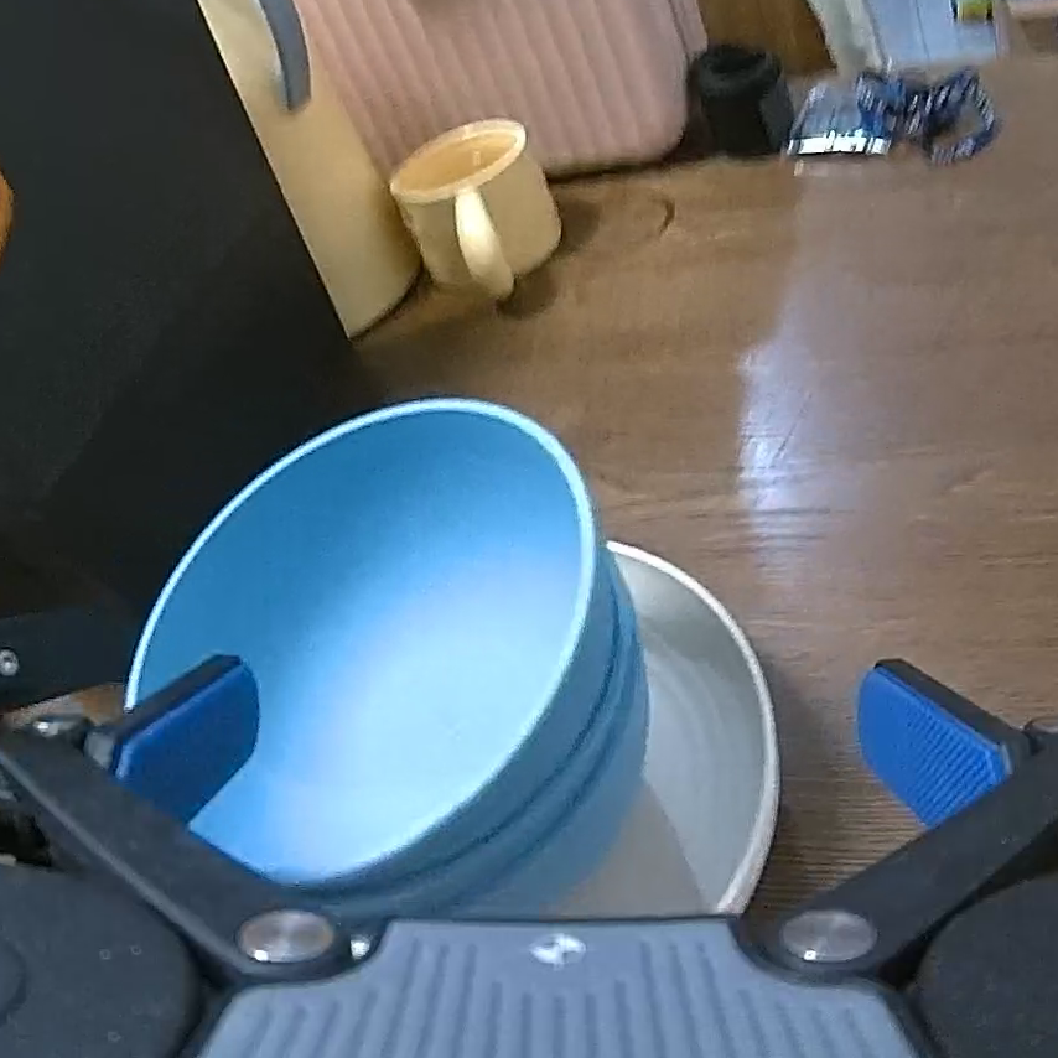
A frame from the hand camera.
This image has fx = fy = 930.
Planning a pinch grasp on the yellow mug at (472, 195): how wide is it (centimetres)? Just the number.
9.2
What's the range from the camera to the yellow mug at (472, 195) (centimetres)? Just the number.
54.9
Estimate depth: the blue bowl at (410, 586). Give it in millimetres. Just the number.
308
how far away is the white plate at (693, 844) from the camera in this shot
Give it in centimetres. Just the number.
28.1
